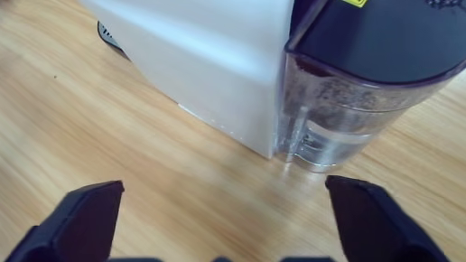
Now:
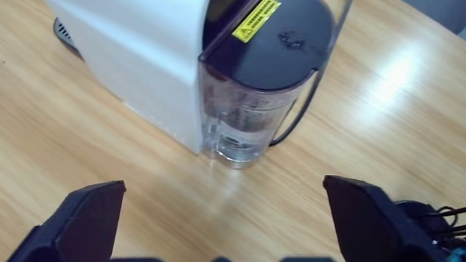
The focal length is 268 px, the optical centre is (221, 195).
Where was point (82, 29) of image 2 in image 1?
[124, 29]
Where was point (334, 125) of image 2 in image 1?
[457, 100]
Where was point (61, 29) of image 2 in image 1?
[105, 31]
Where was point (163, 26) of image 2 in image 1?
[230, 7]
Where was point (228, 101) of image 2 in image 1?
[327, 103]
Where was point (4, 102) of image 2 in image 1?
[61, 120]
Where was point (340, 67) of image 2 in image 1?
hidden
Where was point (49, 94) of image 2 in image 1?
[102, 106]
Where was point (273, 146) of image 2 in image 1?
hidden
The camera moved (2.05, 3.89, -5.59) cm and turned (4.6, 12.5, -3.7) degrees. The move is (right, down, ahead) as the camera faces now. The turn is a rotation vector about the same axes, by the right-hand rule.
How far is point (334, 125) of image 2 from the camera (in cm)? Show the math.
In image 1: (457, 100)
Lens distortion: too large to triangulate
Depth by eye ≈ 36.8 cm
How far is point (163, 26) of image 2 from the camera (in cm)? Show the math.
In image 1: (230, 7)
Lens distortion: small
Corrected for the turn = (230, 7) rotated by (-4.6, -12.5, 3.7) degrees = (183, 35)
Disparity in x = 183 - 163 = 20 px
Pixels from centre = 183 - 221 = -38 px
Depth = (focal length · move right - pixels from centre · move ahead) / disparity = (268 · 2.05 - (-38) · (-5.59)) / 20 = (549.4 - 212.42) / 20 = 336.98 / 20 = 16.8 cm
